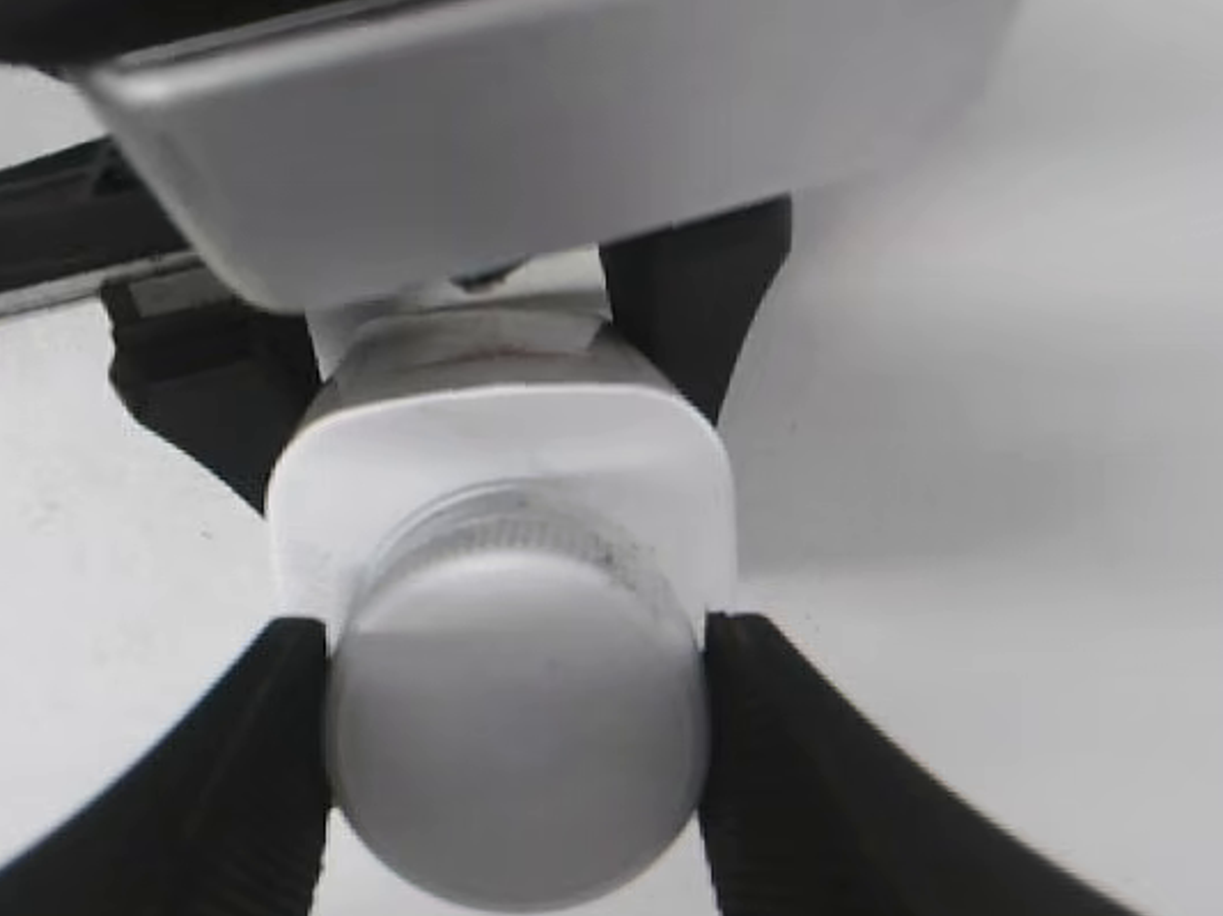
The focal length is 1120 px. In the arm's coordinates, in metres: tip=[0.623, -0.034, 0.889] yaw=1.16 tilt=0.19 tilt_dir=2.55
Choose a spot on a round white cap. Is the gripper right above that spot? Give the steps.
Round white cap: at (515, 728)
Spot straight below the gripper: (519, 703)
Error right in the picture ≈ -0.001 m
Error up in the picture ≈ 0.004 m
Picture right, in the arm's axes = (cos(yaw), sin(yaw)) = (cos(1.16), sin(1.16)) = (0.399, 0.917)
Picture up, in the arm's axes = (-sin(yaw), cos(yaw)) = (-0.917, 0.399)
Move = error right * picture right + error up * picture up = -0.001 * (0.399, 0.917) + 0.004 * (-0.917, 0.399) = (-0.004, 0.001) m
Goal = tip + move = (0.623, -0.034) + (-0.004, 0.001) = (0.619, -0.033) m
Distance to move = sqrt((-0.004)^2 + 0.001^2) = 0.004 m
Lined up (within 0.02 m)? 0.004 < 0.02, so yes
